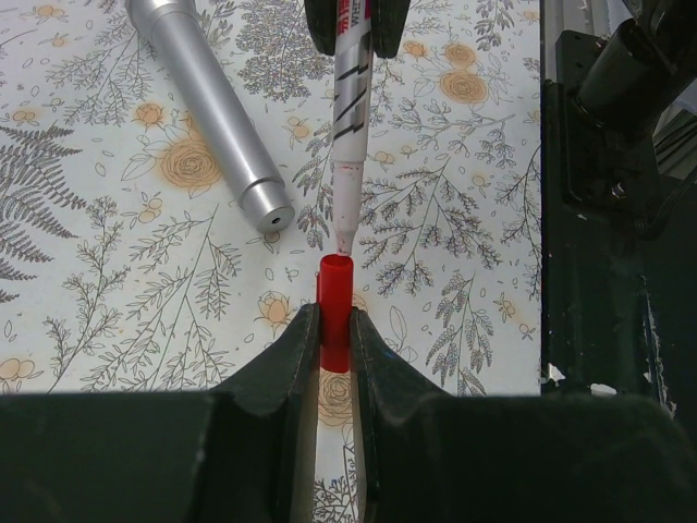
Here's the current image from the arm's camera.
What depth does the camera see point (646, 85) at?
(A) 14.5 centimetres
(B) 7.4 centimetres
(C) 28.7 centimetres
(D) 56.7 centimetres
C
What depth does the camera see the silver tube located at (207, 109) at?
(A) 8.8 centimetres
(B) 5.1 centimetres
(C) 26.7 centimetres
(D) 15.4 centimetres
C
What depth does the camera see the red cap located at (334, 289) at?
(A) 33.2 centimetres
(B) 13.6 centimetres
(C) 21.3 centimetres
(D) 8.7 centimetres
B
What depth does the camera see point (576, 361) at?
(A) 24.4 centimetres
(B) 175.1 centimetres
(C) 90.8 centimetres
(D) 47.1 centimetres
A
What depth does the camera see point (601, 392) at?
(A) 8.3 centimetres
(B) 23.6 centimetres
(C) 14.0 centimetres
B
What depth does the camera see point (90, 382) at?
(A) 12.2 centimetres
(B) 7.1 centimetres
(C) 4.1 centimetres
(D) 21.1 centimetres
D
